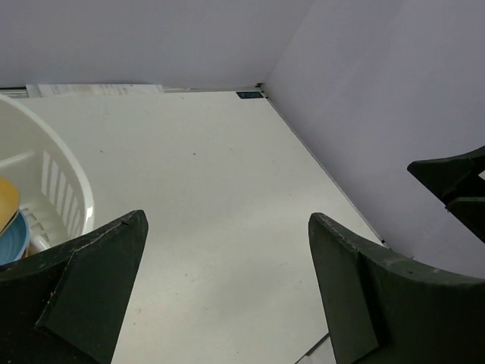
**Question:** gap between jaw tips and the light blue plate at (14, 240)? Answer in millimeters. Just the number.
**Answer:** 339

